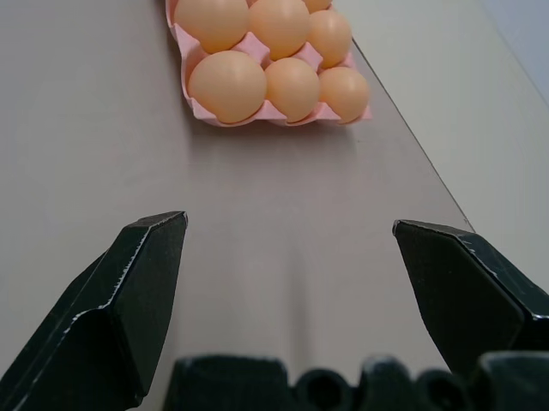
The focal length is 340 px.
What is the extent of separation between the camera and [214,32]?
17.6cm

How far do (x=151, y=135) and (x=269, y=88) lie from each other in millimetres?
71

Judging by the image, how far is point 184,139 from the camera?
0.196m

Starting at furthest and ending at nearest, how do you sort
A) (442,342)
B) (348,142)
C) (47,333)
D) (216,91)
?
1. (348,142)
2. (216,91)
3. (442,342)
4. (47,333)

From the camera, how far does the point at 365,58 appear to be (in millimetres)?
311

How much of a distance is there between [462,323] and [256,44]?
175 millimetres

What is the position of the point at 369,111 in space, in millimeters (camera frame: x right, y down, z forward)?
(68, -64, 232)

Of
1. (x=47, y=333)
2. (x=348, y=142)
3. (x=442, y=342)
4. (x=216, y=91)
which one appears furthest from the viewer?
(x=348, y=142)

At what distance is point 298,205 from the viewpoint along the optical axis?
8.27 inches

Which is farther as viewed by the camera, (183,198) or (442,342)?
(183,198)

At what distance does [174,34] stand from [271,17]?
0.056 m

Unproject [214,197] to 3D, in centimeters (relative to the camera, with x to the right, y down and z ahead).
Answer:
(-3.1, -0.4, 18.9)

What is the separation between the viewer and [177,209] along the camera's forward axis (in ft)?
0.579

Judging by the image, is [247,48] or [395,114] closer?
[247,48]

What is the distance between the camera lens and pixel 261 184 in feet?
0.672

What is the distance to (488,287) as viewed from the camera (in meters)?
0.064

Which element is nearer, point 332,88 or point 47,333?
point 47,333

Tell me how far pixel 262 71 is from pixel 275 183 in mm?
66

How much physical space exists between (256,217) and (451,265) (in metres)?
0.130

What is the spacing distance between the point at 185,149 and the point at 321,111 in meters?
0.085

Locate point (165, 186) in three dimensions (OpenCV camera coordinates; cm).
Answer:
(-5.6, -1.0, 17.9)

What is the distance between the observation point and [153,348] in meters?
0.073

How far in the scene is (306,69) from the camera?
0.193m
